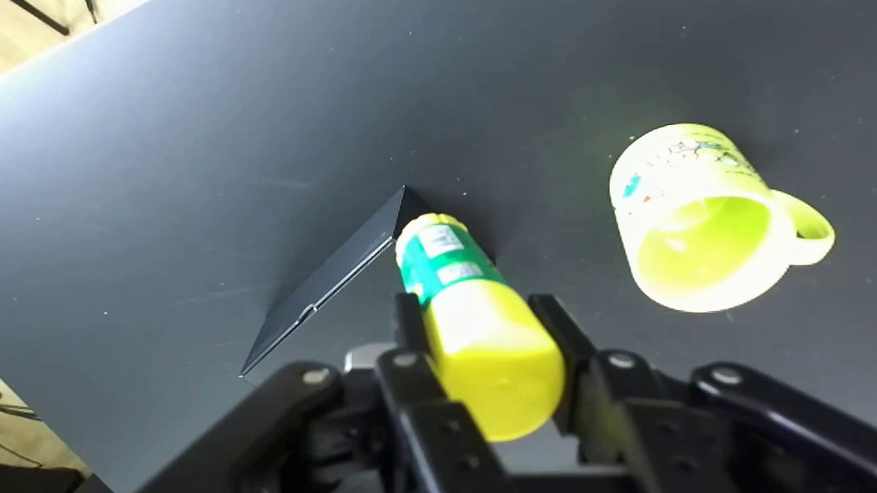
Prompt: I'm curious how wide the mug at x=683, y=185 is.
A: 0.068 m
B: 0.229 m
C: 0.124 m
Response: C: 0.124 m

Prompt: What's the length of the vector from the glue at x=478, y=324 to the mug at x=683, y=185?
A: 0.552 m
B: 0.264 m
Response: B: 0.264 m

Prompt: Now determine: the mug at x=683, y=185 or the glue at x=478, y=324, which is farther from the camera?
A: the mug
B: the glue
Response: A: the mug

